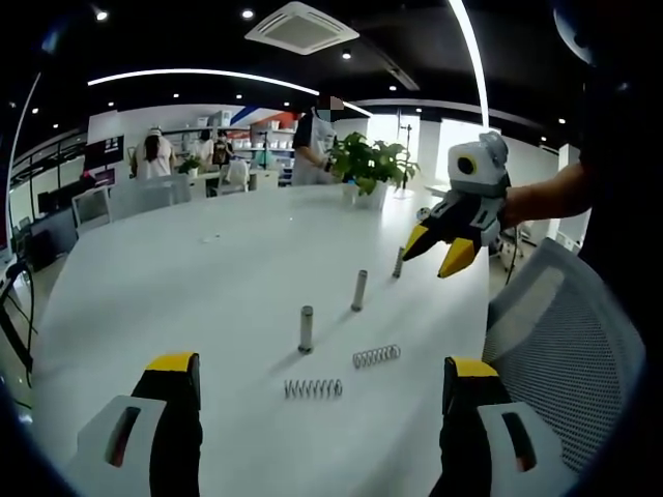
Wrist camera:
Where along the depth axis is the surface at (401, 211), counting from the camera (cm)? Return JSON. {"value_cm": 93.3}
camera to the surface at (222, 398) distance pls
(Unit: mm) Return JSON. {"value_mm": 154}
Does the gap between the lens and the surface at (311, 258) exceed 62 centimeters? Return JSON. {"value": false}
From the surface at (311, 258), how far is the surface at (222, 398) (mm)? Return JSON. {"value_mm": 317}
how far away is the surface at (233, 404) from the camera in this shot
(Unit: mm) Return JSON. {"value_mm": 152}
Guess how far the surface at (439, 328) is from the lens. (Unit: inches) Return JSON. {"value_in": 10.4}
